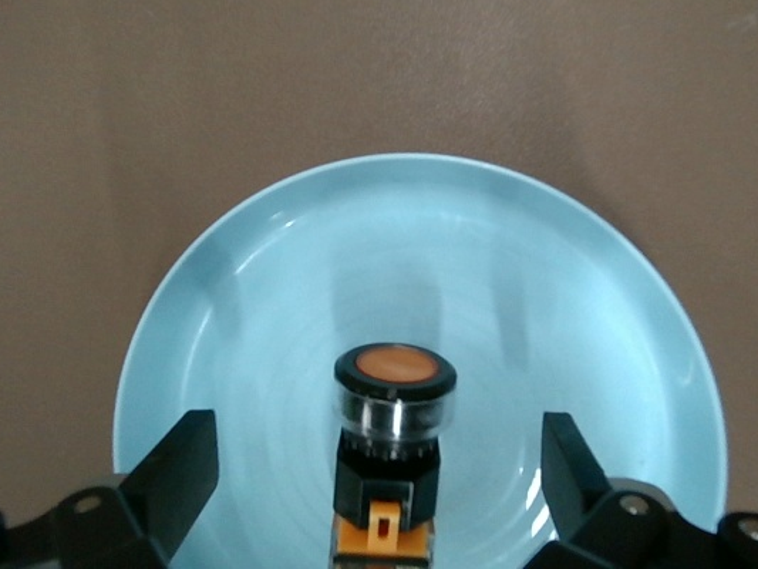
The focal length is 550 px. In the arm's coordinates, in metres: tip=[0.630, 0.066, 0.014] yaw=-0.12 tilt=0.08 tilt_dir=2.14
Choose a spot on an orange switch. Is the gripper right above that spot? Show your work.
Orange switch: at (393, 414)
Going straight down, the gripper lands at: (379, 442)
Error right in the picture ≈ 0.005 m
Error up in the picture ≈ 0.016 m
Picture right, in the arm's axes = (cos(yaw), sin(yaw)) = (cos(-0.12), sin(-0.12)) = (0.993, -0.120)
Picture up, in the arm's axes = (-sin(yaw), cos(yaw)) = (0.120, 0.993)
Move = error right * picture right + error up * picture up = 0.005 * (0.993, -0.120) + 0.016 * (0.120, 0.993) = (0.007, 0.015) m
Target = tip + move = (0.630, 0.066) + (0.007, 0.015) = (0.637, 0.081) m
Length of the move = sqrt(0.007^2 + 0.015^2) = 0.017 m
Lined up (within 0.02 m)? 0.017 < 0.02, so yes
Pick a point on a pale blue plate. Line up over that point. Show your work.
Pale blue plate: at (312, 256)
Going straight down, the gripper lands at: (379, 442)
Error right in the picture ≈ -0.023 m
Error up in the picture ≈ 0.055 m
Picture right, in the arm's axes = (cos(yaw), sin(yaw)) = (cos(-0.12), sin(-0.12)) = (0.993, -0.120)
Picture up, in the arm's axes = (-sin(yaw), cos(yaw)) = (0.120, 0.993)
Move = error right * picture right + error up * picture up = -0.023 * (0.993, -0.120) + 0.055 * (0.120, 0.993) = (-0.016, 0.057) m
Target = tip + move = (0.630, 0.066) + (-0.016, 0.057) = (0.614, 0.123) m
Length of the move = sqrt((-0.016)^2 + 0.057^2) = 0.059 m
Lined up before moving (within 0.02 m)? 0.059 >= 0.02, so no
